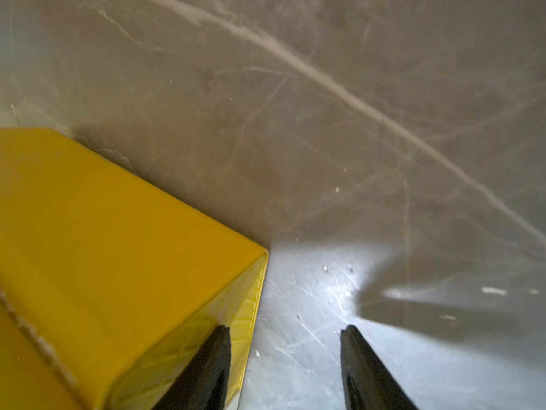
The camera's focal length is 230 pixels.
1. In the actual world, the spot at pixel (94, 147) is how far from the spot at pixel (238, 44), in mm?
145 millimeters.
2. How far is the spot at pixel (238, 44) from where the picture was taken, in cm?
9.4 centimeters.
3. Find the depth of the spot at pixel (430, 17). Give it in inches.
2.5 inches.
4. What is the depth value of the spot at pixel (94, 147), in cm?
17.5 centimeters.
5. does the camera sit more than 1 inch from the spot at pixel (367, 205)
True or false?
True.
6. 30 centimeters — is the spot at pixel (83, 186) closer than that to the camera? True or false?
True.
